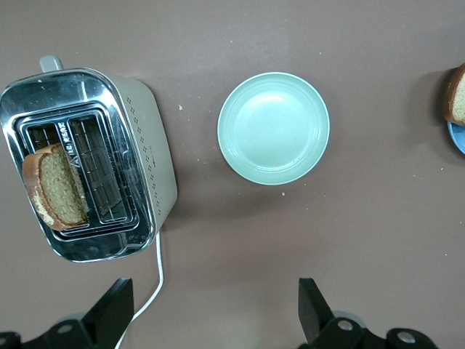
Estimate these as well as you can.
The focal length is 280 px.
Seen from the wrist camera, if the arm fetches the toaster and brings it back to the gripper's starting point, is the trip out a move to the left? yes
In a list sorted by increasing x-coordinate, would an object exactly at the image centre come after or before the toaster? after
